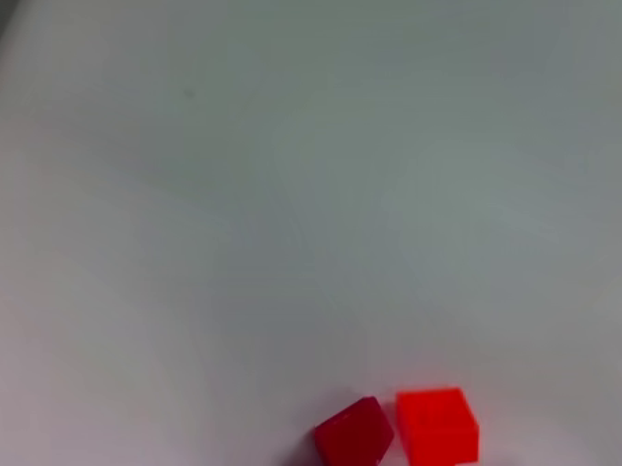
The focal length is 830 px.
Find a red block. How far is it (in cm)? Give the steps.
Location: (439, 425)
Opposite edges: (401, 431), (477, 424)
Span in the image = sqrt((477 - 401)^2 + (431 - 424)^2) = 76 px
Real span: about 1.7 cm
Distance = focal length * real span / span in the image = 830 * 1.7 / 76 = 18.6 cm
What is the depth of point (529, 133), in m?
0.222
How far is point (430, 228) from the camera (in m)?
0.212
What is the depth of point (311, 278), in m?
0.207
